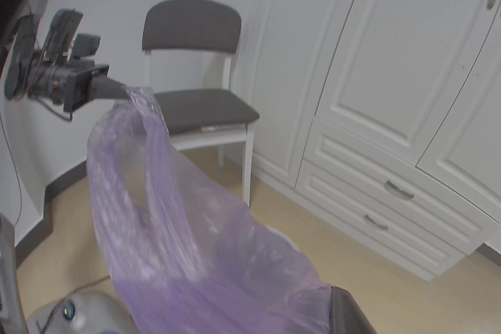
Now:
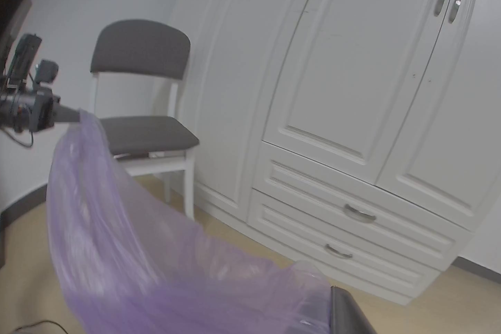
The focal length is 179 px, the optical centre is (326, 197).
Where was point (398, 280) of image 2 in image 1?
[425, 256]
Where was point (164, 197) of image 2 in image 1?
[218, 163]
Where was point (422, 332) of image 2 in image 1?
[438, 308]
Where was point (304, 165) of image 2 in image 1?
[352, 142]
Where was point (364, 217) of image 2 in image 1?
[402, 194]
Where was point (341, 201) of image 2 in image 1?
[383, 177]
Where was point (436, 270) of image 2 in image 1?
[462, 253]
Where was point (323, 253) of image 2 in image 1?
[362, 223]
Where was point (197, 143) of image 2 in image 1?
[257, 117]
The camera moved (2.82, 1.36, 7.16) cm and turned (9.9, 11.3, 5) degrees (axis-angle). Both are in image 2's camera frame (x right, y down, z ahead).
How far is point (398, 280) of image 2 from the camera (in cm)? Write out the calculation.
Match in image 1: (425, 256)
Lens distortion: too large to triangulate
Depth ≈ 63.9 cm
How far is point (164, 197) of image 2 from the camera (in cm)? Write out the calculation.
Match in image 1: (218, 163)
Lens distortion: too large to triangulate
Depth ≈ 73.8 cm
